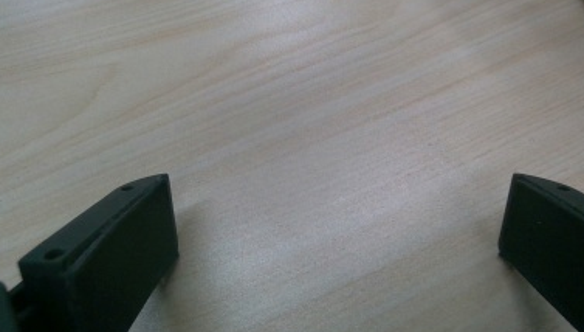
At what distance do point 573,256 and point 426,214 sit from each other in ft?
0.19

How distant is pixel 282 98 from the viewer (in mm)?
150

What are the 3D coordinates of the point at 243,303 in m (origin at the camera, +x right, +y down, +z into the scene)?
(-0.016, 0.047, 0.117)

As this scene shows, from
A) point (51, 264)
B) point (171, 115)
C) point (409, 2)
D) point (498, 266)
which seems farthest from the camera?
point (409, 2)

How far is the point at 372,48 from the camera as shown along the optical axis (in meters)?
0.16

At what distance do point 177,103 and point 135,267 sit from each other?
0.09 metres

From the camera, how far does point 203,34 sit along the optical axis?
0.17m

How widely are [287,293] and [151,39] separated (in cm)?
13.5

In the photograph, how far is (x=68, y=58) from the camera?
6.39 inches

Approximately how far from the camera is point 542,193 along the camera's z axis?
7.9cm

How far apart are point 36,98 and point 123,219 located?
119mm

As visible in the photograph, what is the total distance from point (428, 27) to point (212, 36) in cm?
10.7

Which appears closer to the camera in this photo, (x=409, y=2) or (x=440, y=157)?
(x=440, y=157)

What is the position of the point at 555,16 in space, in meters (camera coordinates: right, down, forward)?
(0.136, -0.077, 0.167)

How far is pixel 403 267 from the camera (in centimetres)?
12.0

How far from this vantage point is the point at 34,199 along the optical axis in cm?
13.3

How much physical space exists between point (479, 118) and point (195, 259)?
13.1 centimetres

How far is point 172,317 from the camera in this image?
4.18 inches

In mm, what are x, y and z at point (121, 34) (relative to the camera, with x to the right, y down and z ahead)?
(-84, -65, 168)

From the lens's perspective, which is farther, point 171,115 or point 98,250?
point 171,115

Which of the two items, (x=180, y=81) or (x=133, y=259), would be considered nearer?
(x=133, y=259)

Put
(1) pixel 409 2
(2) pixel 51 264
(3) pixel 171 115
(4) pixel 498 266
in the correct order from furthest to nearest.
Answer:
(1) pixel 409 2 → (3) pixel 171 115 → (4) pixel 498 266 → (2) pixel 51 264

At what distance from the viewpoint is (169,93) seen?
152mm
